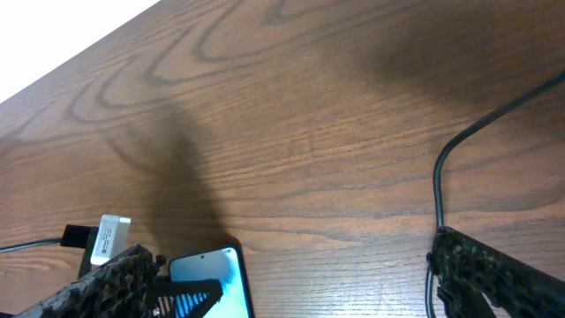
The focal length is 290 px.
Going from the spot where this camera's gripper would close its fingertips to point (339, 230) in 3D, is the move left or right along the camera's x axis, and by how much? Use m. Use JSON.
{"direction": "right", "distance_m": 0.054}

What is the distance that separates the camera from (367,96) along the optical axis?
0.847 ft

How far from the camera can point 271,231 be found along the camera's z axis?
0.29 metres

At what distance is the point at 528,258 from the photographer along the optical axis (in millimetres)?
198

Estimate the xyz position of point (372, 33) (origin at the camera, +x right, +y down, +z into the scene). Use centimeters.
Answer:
(8.5, -11.4, 26.1)

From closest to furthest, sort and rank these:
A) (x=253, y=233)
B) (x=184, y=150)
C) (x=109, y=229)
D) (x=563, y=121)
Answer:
(x=563, y=121) < (x=109, y=229) < (x=253, y=233) < (x=184, y=150)

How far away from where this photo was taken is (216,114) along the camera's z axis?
13.23 inches

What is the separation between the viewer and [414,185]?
0.23m

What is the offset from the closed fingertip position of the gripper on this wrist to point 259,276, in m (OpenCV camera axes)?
(-0.020, 0.086, 0.197)

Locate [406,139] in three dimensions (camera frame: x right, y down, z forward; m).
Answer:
(0.107, -0.016, 0.240)

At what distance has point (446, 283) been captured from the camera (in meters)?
0.08

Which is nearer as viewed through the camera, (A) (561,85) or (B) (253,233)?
(A) (561,85)

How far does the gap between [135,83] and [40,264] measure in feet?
1.18

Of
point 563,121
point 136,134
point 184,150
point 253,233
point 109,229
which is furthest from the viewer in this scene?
point 136,134

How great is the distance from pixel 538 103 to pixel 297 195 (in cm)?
19.9

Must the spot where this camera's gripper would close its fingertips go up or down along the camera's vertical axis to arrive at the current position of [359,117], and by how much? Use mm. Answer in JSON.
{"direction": "up", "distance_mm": 72}

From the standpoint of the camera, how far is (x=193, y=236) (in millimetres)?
336

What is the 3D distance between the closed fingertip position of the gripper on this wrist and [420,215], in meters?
0.18

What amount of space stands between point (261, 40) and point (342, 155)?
159 mm

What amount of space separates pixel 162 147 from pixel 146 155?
3.2 centimetres

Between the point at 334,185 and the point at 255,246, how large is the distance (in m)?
0.10

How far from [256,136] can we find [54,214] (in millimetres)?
412

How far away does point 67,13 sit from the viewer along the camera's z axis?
39.8 centimetres

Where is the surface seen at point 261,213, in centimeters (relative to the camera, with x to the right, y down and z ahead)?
(-1.9, 5.8, 29.7)

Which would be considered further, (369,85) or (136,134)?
(136,134)

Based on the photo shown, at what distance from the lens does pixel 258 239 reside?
0.972 ft

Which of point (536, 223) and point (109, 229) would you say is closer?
point (536, 223)
